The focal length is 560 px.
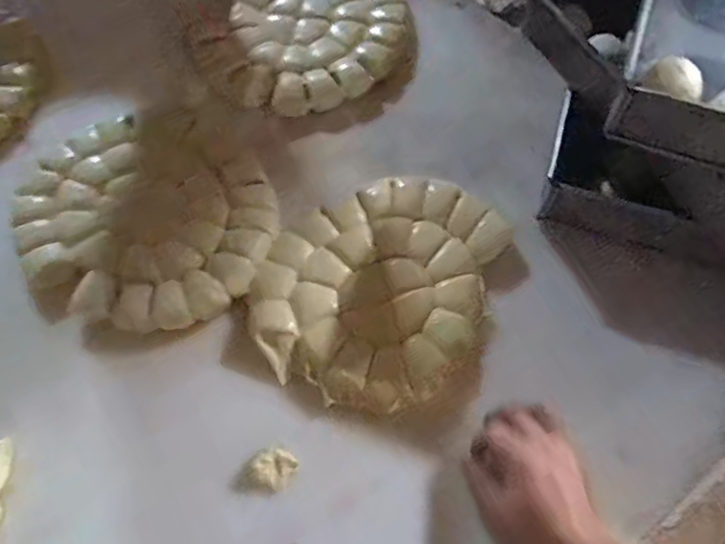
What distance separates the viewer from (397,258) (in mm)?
558

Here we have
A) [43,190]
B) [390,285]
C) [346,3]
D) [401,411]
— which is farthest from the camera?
[346,3]

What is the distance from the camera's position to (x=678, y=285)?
1.760 ft

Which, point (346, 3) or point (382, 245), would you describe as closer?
point (382, 245)

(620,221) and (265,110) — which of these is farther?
(265,110)

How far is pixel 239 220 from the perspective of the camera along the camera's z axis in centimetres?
58.0

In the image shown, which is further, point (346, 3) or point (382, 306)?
point (346, 3)

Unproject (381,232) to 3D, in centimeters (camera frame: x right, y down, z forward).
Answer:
(1.9, -4.1, 57.2)

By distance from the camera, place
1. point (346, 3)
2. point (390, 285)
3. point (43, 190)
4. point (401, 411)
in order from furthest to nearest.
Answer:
point (346, 3) → point (43, 190) → point (390, 285) → point (401, 411)

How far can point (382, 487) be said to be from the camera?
1.589 feet

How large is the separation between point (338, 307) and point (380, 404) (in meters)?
0.10

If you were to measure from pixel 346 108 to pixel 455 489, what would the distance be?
432mm

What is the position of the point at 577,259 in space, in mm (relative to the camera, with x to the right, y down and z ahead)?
(219, -13, 575)

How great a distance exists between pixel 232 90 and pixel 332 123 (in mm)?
129

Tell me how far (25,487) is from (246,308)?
24.5 centimetres

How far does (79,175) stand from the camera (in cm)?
61.7

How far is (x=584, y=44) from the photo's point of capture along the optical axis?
529 millimetres

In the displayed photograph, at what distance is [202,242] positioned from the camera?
1.873 ft

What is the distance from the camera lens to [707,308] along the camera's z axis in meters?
0.53

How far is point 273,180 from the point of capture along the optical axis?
2.040 feet

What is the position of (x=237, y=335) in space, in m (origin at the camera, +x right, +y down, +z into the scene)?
(-0.118, 0.060, 0.525)

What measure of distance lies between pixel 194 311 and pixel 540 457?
330mm

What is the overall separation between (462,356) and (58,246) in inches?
16.87
